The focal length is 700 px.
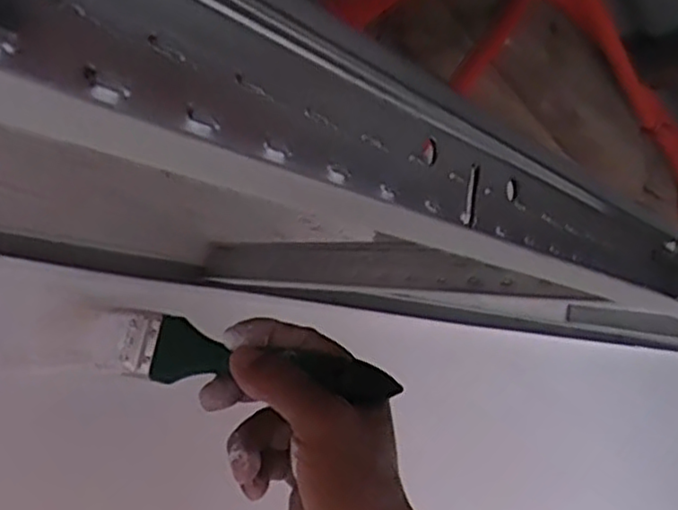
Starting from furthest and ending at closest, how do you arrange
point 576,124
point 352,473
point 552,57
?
point 576,124, point 552,57, point 352,473

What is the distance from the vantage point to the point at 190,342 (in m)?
0.380

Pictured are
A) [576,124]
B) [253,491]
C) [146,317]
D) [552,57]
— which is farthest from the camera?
[576,124]

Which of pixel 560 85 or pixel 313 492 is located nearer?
pixel 313 492

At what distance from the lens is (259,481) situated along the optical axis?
1.173 ft

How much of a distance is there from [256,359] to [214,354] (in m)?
0.038

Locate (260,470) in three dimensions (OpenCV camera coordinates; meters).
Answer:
(-0.040, 0.110, 0.357)

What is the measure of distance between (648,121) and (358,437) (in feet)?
2.414

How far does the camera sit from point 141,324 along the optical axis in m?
0.383

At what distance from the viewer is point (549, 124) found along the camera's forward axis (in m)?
0.760

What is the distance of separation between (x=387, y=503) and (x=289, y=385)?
0.071 metres

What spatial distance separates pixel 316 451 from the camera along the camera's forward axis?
0.318 meters

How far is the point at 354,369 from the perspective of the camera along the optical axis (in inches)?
13.84

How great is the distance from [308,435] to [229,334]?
7.1 centimetres

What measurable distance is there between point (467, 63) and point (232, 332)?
40.3cm

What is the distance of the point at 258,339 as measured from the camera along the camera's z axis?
359 mm

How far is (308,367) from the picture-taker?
34.9cm

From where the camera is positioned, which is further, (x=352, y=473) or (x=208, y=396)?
(x=208, y=396)

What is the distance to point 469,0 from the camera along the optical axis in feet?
2.059

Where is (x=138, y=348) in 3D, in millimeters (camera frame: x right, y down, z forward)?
(-108, 50, 377)

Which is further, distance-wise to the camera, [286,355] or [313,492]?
[286,355]

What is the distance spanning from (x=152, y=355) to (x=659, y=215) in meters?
0.776

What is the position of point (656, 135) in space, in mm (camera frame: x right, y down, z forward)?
(412, -155, 907)
